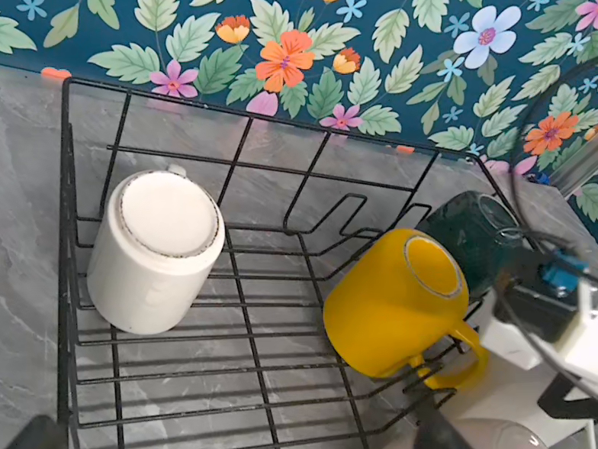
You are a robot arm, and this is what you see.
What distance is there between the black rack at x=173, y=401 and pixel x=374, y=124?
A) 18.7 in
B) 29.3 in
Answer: A
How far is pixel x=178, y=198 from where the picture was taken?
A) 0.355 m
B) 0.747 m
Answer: A
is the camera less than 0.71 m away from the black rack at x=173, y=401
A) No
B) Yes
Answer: B
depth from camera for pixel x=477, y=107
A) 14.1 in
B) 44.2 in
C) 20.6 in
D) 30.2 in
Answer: D
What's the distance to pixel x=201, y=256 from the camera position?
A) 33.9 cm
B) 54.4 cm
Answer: A
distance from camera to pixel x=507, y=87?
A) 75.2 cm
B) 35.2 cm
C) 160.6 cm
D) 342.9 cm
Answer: A
